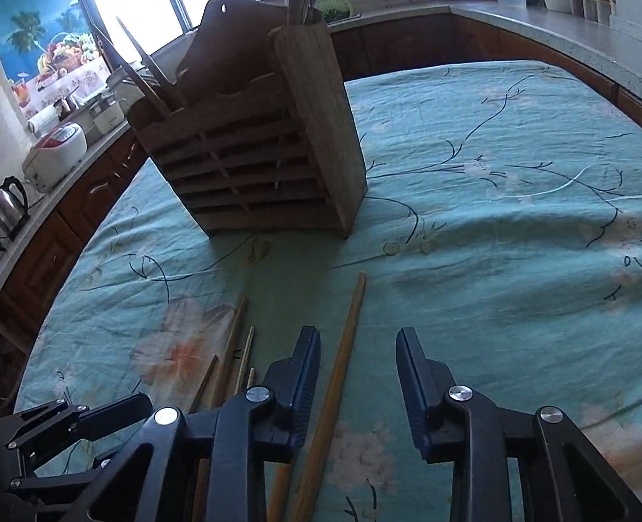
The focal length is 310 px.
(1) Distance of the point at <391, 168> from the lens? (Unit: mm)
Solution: Around 233mm
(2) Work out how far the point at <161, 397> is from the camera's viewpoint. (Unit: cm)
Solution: Around 16.4cm
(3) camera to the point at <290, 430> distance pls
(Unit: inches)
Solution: Around 2.9in
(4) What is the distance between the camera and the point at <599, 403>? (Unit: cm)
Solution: Around 8.0cm
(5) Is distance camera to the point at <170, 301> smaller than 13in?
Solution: Yes
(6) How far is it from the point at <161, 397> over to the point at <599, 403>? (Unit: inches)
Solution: Around 9.2in
